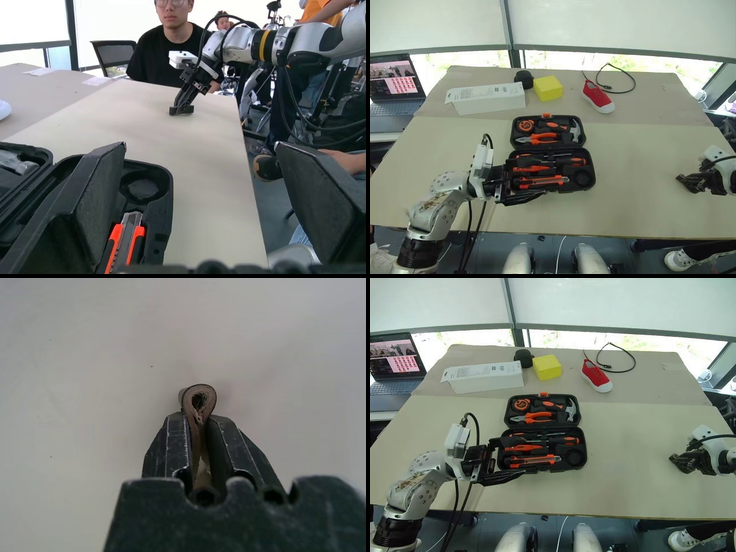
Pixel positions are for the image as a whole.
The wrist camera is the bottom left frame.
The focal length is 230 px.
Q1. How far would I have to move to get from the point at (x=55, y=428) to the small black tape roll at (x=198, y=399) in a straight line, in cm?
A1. approx. 7.4 centimeters

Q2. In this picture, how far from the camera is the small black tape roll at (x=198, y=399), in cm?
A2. approx. 10.7 centimeters

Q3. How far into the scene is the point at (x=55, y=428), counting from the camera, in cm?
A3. approx. 11.5 centimeters

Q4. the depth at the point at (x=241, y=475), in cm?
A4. approx. 6.4 centimeters

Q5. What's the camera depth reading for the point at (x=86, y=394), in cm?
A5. approx. 11.5 centimeters

